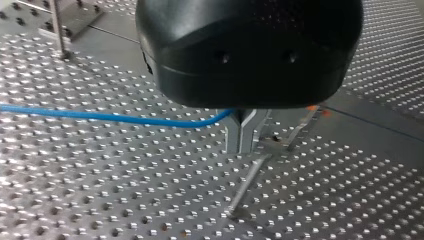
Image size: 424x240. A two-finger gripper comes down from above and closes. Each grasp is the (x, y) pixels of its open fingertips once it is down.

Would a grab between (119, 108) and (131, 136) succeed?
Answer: Yes

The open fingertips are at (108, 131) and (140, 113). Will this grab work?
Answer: No

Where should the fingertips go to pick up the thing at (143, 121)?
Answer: [[126, 133], [137, 113]]

